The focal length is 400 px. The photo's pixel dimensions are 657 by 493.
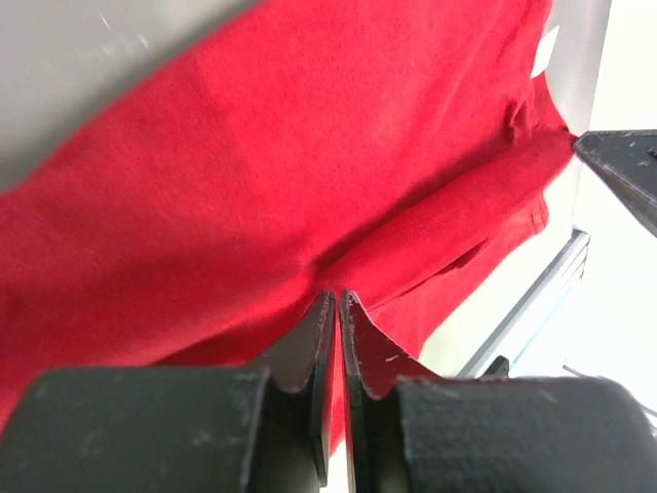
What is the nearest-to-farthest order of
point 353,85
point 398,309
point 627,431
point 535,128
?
point 627,431 → point 353,85 → point 398,309 → point 535,128

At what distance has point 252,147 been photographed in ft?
0.436

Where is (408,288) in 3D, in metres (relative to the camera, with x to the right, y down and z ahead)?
(0.036, 0.020, 0.195)

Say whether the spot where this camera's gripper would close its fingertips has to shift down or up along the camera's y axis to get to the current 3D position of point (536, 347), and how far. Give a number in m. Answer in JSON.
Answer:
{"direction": "down", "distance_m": 0.112}

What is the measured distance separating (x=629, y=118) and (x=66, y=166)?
0.463m

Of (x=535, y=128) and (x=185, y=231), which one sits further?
(x=535, y=128)

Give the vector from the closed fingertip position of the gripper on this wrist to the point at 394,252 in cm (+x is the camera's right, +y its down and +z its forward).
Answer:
(2.8, -1.7, 3.9)

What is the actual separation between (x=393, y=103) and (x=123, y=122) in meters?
0.108

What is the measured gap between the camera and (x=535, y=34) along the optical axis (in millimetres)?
215

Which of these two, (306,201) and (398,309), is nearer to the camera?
(306,201)

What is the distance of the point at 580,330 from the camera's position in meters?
0.617

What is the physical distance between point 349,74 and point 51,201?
0.106m

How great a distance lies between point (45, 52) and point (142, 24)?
0.025 metres

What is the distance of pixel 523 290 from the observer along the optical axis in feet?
1.366

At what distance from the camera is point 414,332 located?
0.256m

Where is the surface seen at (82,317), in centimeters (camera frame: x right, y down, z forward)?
(-7.3, 2.0, 11.5)

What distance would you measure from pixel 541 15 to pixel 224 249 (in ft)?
0.680

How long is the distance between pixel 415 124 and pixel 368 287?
78 millimetres

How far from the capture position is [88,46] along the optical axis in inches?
4.00

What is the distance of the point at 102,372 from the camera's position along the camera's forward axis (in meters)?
0.035

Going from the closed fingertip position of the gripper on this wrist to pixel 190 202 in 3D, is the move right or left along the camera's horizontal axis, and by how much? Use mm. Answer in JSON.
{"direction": "left", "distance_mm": 45}

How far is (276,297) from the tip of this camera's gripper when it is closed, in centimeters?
2.6

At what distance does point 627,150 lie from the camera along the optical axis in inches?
9.05

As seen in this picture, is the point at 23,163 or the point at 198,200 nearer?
the point at 23,163

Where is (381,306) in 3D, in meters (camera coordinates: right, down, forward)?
(0.025, 0.031, 0.207)

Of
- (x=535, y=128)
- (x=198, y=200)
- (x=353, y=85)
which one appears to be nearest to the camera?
(x=198, y=200)

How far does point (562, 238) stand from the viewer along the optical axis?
447 mm
